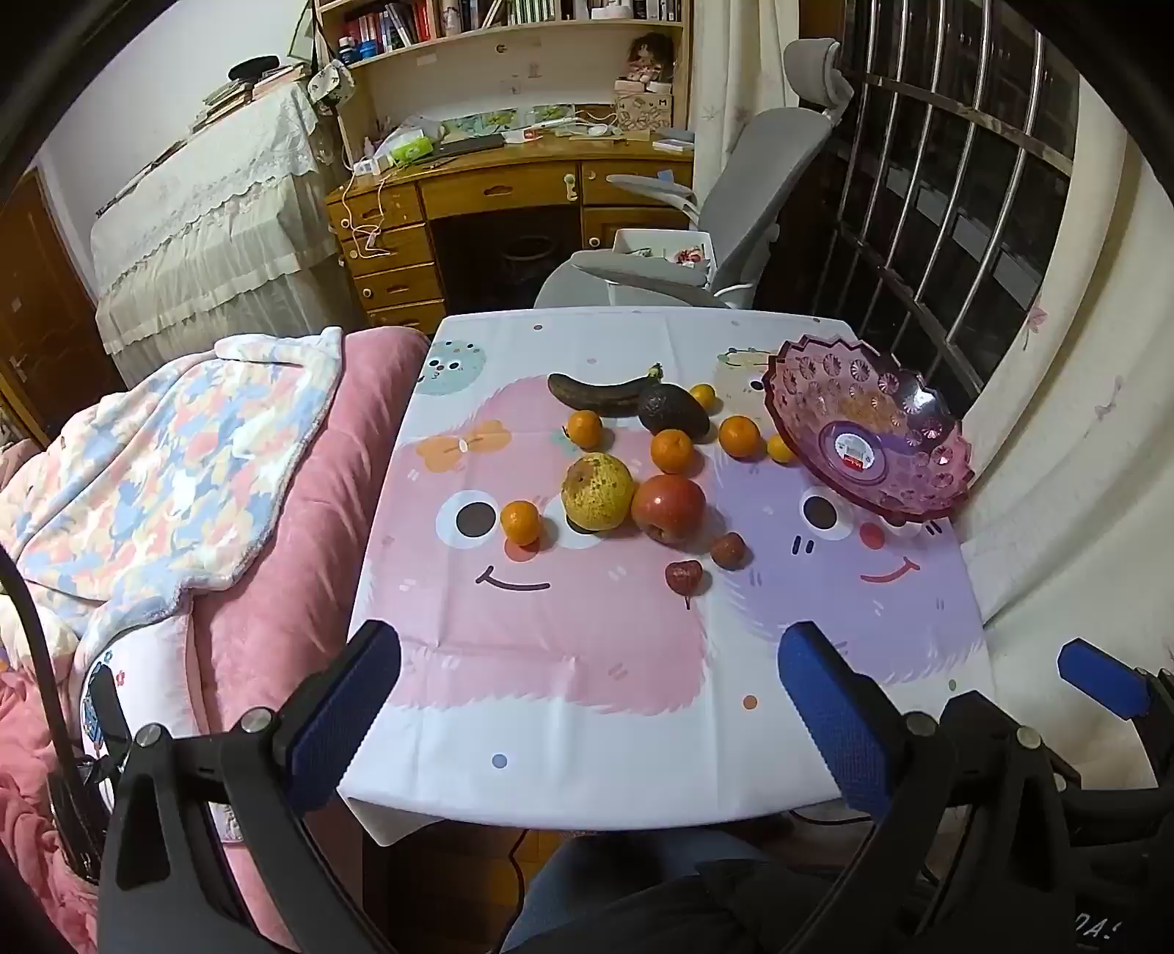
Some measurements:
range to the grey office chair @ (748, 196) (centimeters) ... 68.6
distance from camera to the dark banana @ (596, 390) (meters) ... 0.507
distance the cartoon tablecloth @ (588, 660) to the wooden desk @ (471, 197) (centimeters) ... 135.4
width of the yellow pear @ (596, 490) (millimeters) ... 66
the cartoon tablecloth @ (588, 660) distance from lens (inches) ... 14.5
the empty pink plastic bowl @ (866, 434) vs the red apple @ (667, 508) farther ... empty pink plastic bowl
